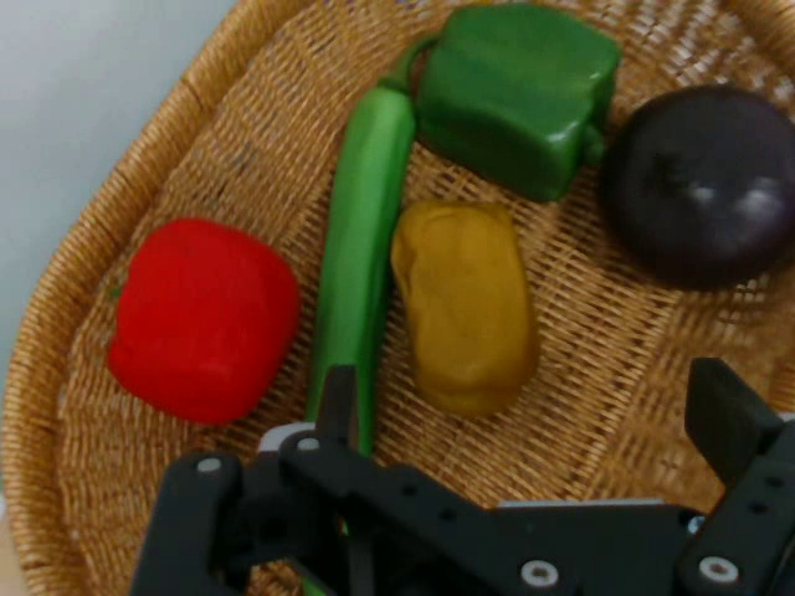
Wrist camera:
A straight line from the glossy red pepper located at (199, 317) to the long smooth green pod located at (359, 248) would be 3.0in long.
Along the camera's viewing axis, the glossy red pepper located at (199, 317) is 10.7in out.
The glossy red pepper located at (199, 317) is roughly 2.5in across.
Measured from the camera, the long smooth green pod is 12.5in away.
